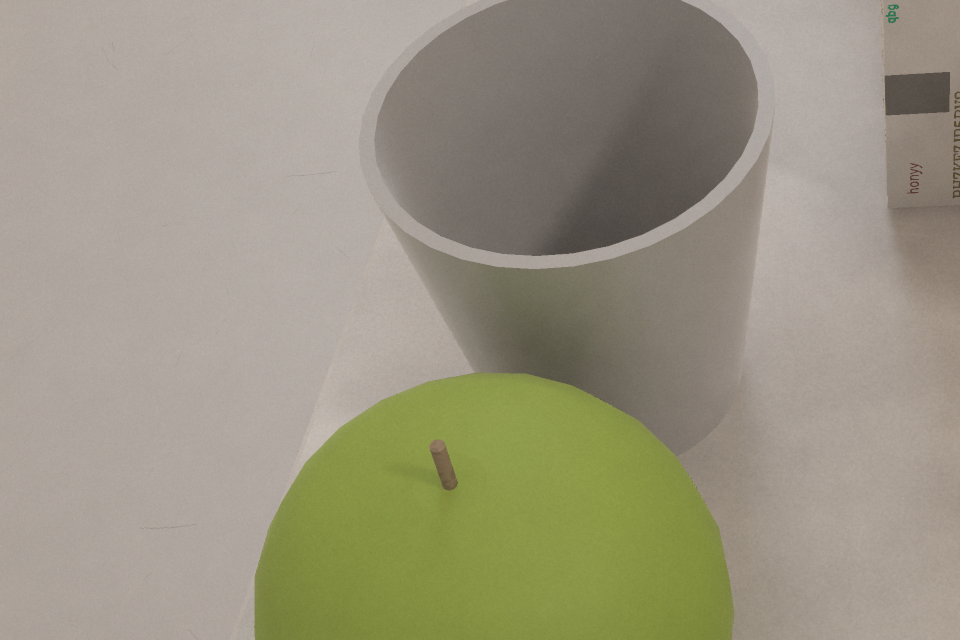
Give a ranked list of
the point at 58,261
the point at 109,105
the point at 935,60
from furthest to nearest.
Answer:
the point at 109,105, the point at 58,261, the point at 935,60

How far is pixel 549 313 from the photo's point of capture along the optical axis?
32.2 cm

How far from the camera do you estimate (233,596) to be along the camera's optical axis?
1359 millimetres

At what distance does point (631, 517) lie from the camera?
285 mm

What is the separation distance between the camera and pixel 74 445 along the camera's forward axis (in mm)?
1485

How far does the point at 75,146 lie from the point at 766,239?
140.4 cm

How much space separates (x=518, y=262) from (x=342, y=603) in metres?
0.068

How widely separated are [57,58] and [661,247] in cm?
160.0

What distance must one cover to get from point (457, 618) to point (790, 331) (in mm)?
142

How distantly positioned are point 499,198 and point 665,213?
3.6cm

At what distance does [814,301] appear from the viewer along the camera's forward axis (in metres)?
0.394

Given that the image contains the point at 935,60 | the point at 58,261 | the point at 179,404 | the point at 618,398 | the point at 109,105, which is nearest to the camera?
the point at 618,398

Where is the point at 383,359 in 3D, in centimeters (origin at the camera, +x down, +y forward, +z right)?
(0.9, 40.6, -2.2)

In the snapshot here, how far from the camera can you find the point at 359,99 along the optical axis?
169.8 cm

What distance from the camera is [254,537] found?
4.563 ft

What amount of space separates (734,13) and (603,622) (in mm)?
226

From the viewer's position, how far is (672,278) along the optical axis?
320mm

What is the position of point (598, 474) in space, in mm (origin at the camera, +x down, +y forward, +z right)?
(25, 288, 19)

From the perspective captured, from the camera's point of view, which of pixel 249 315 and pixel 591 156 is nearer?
pixel 591 156

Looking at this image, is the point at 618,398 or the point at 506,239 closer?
the point at 618,398

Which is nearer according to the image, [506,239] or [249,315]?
[506,239]

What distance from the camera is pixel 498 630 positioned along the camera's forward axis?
273 millimetres

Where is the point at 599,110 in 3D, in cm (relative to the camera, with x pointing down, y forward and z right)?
(-4.4, 37.5, 2.5)
